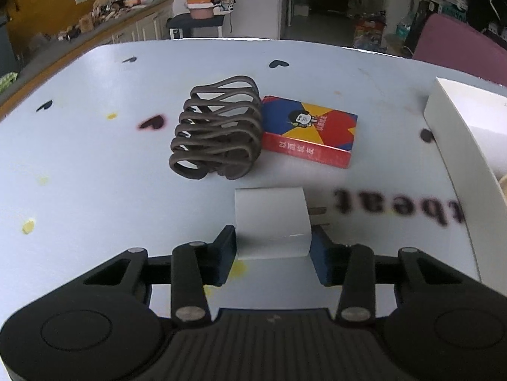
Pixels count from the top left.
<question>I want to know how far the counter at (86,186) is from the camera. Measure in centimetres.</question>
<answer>19 centimetres</answer>
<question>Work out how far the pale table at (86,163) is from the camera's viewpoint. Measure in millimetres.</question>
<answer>212 millimetres</answer>
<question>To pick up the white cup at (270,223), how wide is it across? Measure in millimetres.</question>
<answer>38 millimetres</answer>
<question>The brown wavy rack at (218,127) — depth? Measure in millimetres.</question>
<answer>181 millimetres</answer>
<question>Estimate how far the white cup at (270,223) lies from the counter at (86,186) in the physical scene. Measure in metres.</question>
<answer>0.16 metres</answer>
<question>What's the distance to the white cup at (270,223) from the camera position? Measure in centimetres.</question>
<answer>14 centimetres</answer>
